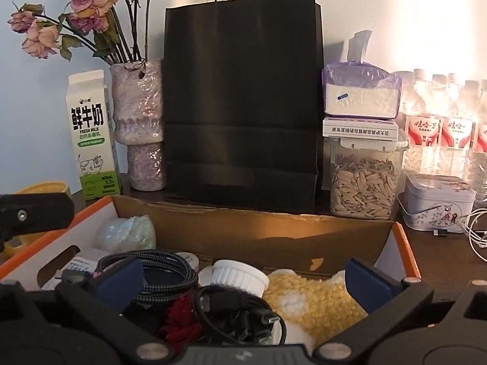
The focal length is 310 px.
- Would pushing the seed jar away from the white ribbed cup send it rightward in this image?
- Yes.
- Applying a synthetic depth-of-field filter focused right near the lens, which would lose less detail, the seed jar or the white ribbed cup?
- The white ribbed cup.
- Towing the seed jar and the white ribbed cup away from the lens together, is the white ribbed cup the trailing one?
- Yes.
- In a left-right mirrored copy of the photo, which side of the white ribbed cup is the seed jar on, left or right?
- Left.
